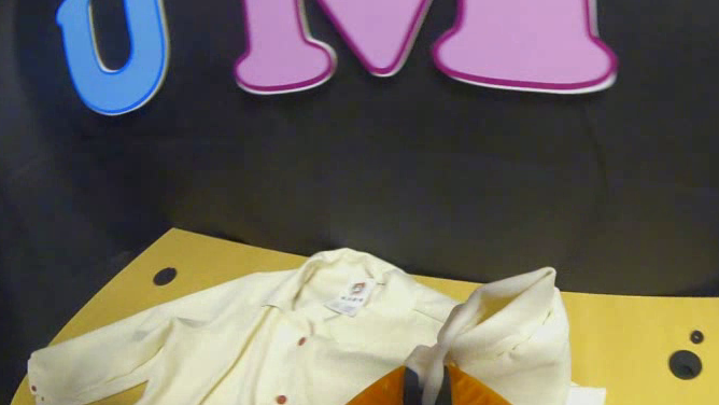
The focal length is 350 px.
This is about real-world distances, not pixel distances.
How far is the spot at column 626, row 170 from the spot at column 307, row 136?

Around 33.1 cm.

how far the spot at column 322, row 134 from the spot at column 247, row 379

Around 31.8 cm.

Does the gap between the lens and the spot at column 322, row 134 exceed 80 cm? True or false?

False.

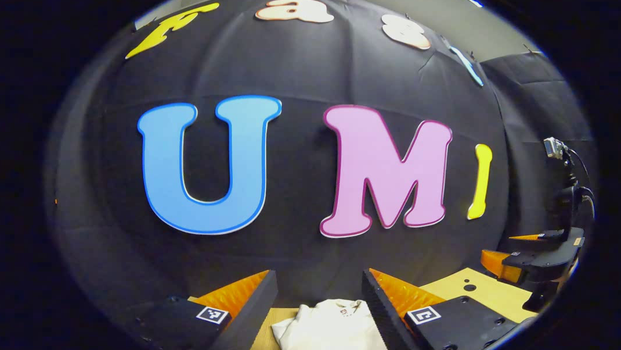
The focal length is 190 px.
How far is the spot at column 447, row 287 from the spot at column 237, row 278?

Around 70.7 cm.

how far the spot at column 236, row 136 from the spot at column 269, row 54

Around 22.8 cm.

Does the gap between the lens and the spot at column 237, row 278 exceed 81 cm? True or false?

False.

